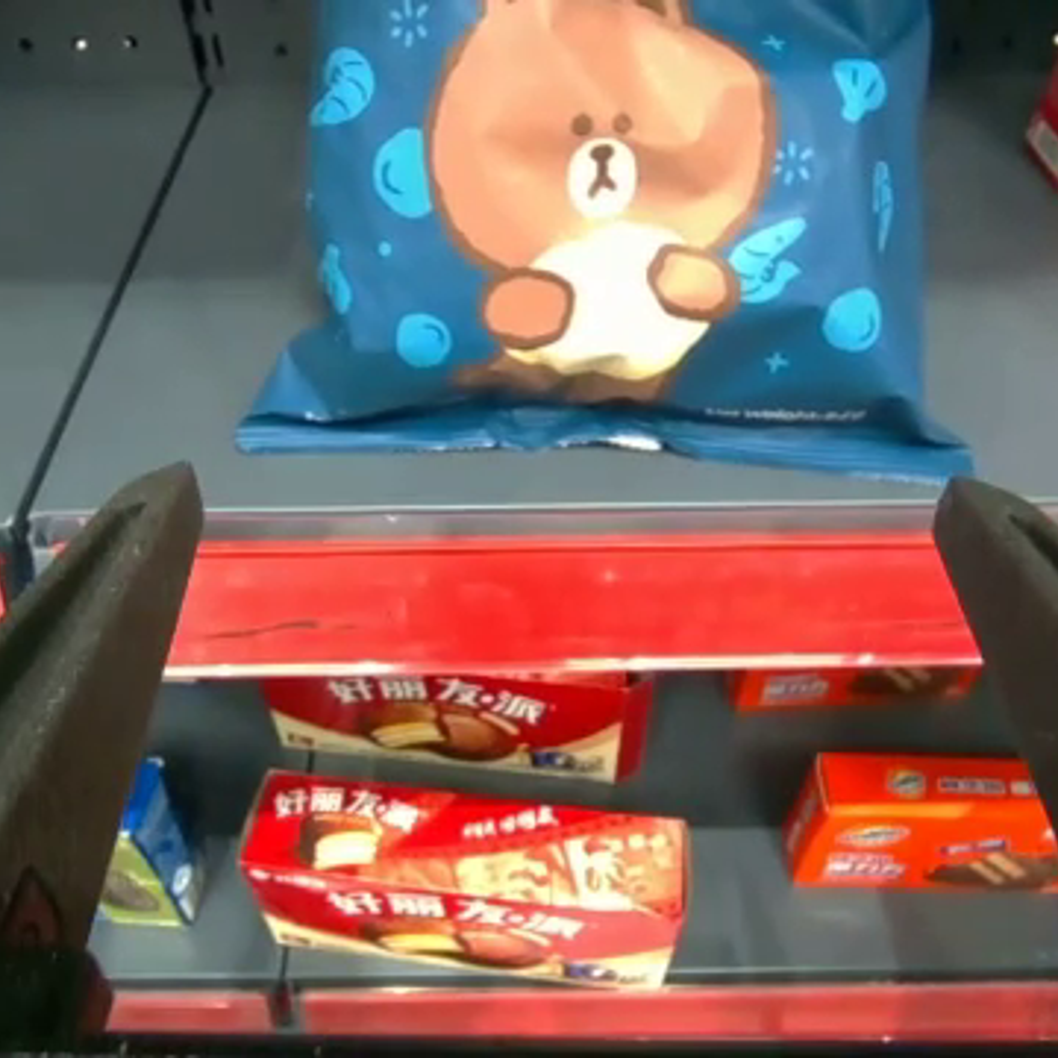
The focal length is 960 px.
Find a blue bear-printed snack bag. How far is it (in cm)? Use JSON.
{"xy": [612, 171], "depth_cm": 23.7}
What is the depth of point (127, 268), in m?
0.354
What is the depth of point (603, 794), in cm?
66.0
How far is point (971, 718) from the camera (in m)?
0.681
